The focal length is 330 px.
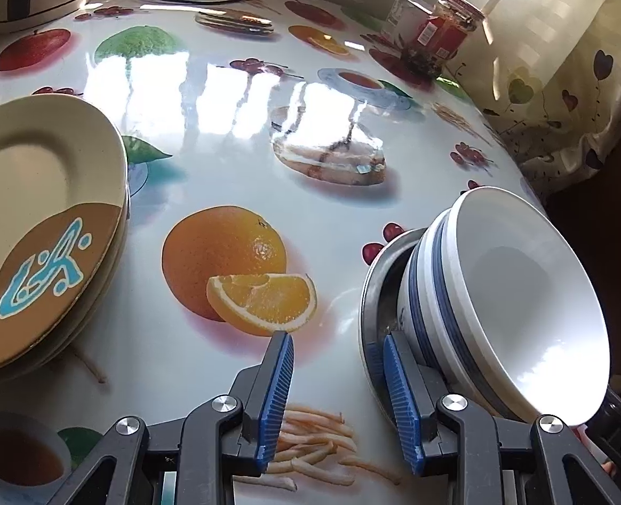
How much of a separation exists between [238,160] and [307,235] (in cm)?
6.5

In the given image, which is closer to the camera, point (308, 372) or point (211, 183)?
point (308, 372)

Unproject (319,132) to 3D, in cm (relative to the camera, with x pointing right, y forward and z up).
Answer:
(0.6, 23.7, 9.1)

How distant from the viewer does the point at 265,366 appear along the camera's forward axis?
9.6 cm

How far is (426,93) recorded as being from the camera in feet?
1.207

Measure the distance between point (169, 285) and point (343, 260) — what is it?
0.096 m

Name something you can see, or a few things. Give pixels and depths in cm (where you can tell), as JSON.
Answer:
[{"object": "counter", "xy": [231, 156], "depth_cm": 19.4}, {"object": "metal bowl", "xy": [376, 284]}, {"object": "stacked white bowls", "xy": [509, 305], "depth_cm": 14.1}, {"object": "cream plates", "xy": [13, 230]}]

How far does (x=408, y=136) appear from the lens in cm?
28.7

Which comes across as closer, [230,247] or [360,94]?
[230,247]

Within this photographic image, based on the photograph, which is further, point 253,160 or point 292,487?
point 253,160

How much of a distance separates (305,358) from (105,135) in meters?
0.145

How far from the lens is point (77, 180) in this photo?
0.119 m

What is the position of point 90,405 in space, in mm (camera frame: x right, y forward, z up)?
(-93, 103, -63)

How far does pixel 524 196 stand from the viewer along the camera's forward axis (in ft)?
1.083

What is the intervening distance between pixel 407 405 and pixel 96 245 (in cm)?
11.8

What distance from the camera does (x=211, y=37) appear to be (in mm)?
260

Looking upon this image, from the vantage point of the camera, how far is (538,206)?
1.091 feet

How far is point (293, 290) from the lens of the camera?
166 mm
